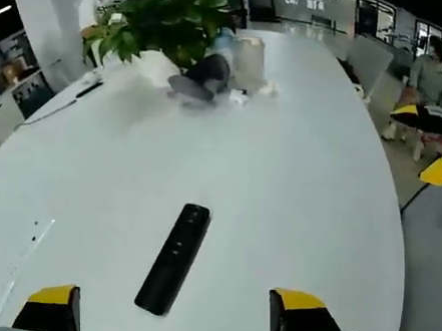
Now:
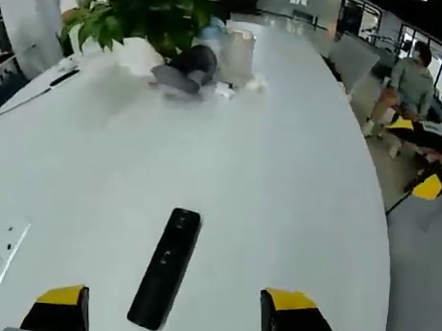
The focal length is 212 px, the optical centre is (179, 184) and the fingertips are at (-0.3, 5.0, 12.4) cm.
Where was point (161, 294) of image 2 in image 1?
[170, 282]
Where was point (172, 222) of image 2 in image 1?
[183, 216]
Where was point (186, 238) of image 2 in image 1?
[196, 231]
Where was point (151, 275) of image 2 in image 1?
[161, 264]
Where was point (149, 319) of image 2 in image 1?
[157, 304]
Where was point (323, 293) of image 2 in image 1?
[332, 290]
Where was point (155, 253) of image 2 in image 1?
[165, 244]
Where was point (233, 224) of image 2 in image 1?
[241, 219]
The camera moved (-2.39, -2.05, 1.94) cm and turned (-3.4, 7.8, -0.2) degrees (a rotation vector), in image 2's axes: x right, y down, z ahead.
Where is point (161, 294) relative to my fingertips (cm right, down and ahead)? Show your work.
Match in image 1: (170, 282)
Lens distortion: too large to triangulate
Estimated depth ≈ 20.8 cm
Right of the camera ≈ -1.9 cm
Down from the camera ≈ 11.9 cm
From the fingertips = (right, down, depth) - fingertips = (-1.9, 11.9, 20.8) - (-0.3, 5.0, 12.4) = (-1.6, 6.9, 8.4) cm
Between the fingers? no
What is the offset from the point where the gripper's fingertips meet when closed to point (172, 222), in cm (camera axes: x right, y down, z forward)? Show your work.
Match in image 1: (183, 216)
Lens distortion: small
Corrected for the turn = (183, 216) rotated by (3.4, -7.8, 0.2) degrees = (154, 203)
Disparity in y = 203 - 222 = -19 px
Pixels from centre = 203 - 184 = 19 px
Depth = (focal length × move down - pixels from centre × move ahead) / disparity = (212 × (-2.05) - 19 × 1.94) / (-19) = (-434.6 - 36.86) / (-19) = -471.46 / (-19) = 24.8 cm
Right of the camera = (x - centre x) × depth / focal length = (172 - 179) × 24.8 / 212 = -0.8 cm
Down from the camera = (y - centre y) × depth / focal length = (222 - 184) × 24.8 / 212 = 4.4 cm
From the fingertips = (right, down, depth) - fingertips = (-0.8, 4.4, 24.8) - (-0.3, 5.0, 12.4) = (-0.5, -0.6, 12.4) cm
Between the fingers? no
